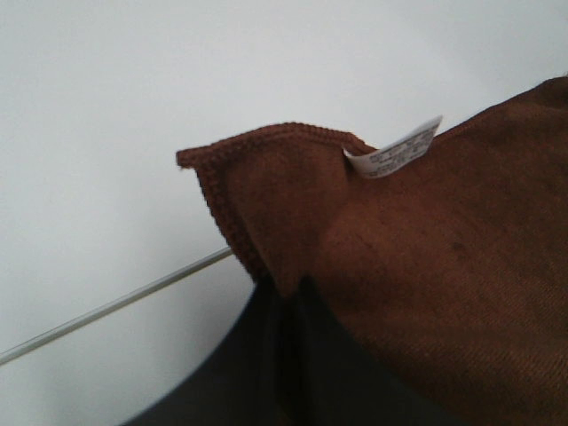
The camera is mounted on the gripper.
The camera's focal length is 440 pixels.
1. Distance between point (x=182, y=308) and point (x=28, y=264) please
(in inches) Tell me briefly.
Roughly 3 in in a straight line.
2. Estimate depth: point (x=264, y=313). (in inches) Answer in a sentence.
It's roughly 4 in from the lens.
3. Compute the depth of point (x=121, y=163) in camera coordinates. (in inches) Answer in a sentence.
Its depth is about 10 in.
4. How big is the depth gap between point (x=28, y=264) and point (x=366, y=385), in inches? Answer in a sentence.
It's 5 in farther away.
